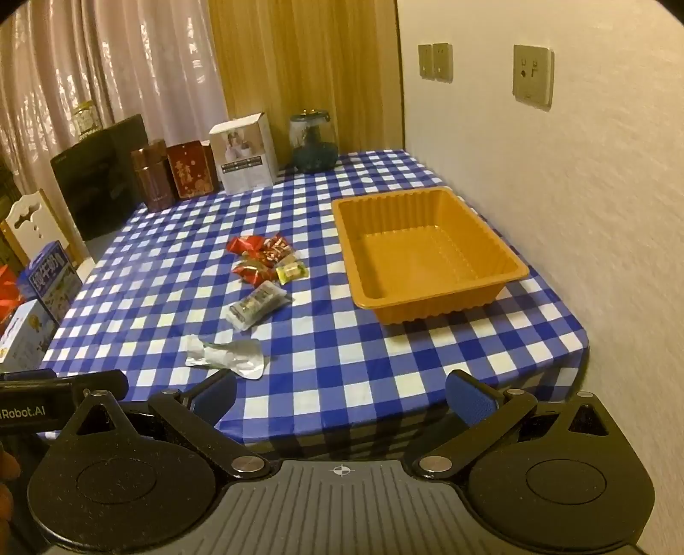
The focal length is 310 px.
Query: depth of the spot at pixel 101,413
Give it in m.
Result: about 0.066 metres
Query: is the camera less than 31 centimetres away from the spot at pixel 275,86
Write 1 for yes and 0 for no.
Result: 0
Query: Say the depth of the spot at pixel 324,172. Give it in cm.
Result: about 82.7 centimetres
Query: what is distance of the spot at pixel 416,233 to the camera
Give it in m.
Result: about 0.551 metres
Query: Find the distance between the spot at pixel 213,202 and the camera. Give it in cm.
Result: about 78.1 centimetres
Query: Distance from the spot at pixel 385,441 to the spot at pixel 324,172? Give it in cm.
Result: about 70.9 centimetres
